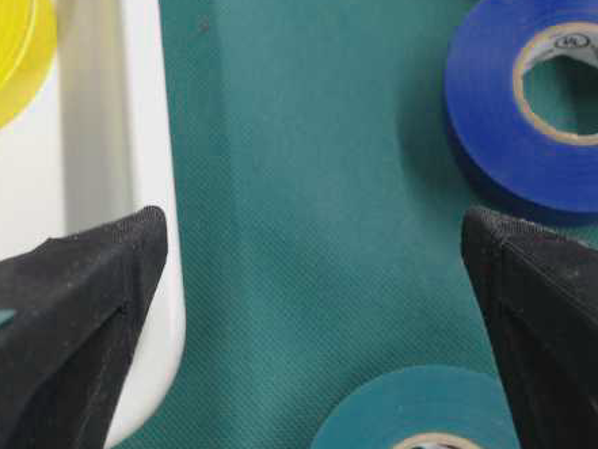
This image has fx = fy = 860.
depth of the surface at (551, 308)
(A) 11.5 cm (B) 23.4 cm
A
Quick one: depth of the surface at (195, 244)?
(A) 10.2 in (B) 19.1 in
A
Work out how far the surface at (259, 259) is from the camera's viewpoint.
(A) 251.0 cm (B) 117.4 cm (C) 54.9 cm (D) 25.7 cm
D
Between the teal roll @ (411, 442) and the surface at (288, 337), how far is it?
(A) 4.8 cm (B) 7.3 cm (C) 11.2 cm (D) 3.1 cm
A
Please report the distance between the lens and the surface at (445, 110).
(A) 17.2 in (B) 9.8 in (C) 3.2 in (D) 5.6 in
B
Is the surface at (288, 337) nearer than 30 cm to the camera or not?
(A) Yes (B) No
A
